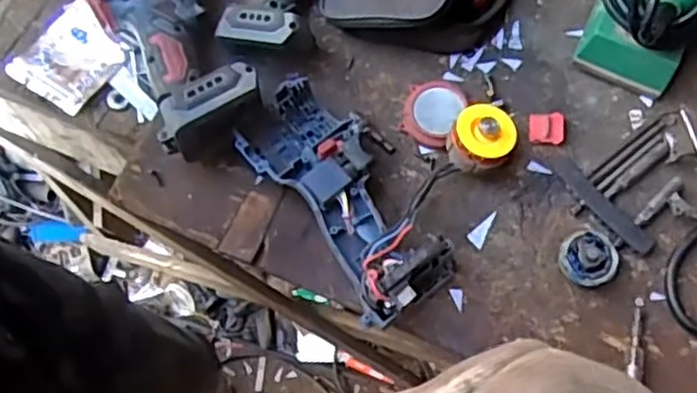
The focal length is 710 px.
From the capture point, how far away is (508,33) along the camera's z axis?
1.927ft

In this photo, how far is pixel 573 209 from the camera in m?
0.55

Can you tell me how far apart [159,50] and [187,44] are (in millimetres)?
21

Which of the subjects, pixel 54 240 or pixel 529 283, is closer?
pixel 529 283

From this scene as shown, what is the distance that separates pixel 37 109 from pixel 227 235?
0.19 m

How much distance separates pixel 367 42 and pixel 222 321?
0.91 m

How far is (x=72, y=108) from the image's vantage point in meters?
0.55

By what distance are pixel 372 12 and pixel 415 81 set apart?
69 mm

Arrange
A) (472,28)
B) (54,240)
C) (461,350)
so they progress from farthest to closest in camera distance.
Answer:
(54,240) → (472,28) → (461,350)

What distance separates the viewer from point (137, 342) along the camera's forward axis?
665 millimetres

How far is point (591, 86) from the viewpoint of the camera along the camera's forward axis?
57.8 centimetres

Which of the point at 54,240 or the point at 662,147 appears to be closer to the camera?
the point at 662,147

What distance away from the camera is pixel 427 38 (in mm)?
575

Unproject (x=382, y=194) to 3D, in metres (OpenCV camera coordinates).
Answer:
(0.026, -0.002, 0.551)

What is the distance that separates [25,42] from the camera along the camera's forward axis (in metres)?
0.57

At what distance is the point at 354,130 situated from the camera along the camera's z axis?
0.53 meters

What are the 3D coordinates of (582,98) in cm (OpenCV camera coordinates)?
(18.9, -7.9, 57.7)

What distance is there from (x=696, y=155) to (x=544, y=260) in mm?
152

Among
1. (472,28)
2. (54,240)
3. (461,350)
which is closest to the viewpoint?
(461,350)

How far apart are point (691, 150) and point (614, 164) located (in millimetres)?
68

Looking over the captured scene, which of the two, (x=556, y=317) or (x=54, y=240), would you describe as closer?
(x=556, y=317)

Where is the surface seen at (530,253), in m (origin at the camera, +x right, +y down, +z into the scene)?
(0.138, 0.043, 0.541)

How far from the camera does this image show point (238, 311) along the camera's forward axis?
4.508 feet
